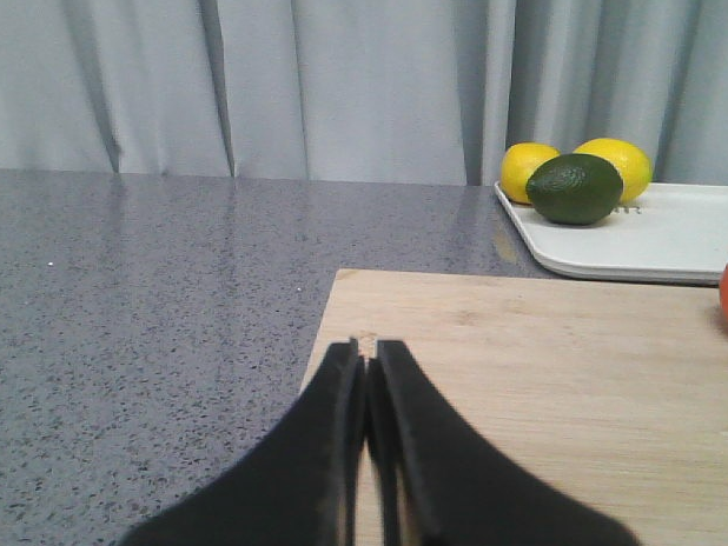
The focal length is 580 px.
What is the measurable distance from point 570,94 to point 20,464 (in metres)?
0.651

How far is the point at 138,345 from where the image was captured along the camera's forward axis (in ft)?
1.062

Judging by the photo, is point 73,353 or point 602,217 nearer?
point 73,353

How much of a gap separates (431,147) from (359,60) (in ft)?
0.422

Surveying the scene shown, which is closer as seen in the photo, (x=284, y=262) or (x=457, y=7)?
(x=284, y=262)

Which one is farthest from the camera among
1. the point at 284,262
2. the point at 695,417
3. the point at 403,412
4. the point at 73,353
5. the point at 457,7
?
the point at 457,7

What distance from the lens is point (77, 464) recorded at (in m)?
0.237

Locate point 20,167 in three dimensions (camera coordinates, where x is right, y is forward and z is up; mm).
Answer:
(-413, 697, 127)

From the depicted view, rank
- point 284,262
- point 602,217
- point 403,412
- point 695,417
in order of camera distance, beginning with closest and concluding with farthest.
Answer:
1. point 403,412
2. point 695,417
3. point 284,262
4. point 602,217

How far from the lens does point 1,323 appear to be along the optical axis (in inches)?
13.59

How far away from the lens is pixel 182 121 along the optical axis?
663 mm

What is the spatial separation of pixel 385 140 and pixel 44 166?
16.18 inches

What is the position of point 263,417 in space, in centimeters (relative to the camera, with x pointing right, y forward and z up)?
(-4.6, 26.7, -6.5)

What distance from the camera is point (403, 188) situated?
663 mm

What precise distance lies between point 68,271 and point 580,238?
1.348ft

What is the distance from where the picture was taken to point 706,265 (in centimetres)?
45.1

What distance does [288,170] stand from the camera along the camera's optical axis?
0.688m

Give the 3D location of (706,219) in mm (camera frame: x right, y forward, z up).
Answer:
(334, 566, 53)

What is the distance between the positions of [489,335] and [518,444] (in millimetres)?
85

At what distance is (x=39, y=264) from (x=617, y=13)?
0.647 m

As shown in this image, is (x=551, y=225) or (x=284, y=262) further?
(x=551, y=225)

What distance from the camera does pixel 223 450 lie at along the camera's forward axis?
0.245 metres

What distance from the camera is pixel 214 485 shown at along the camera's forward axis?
0.069 meters
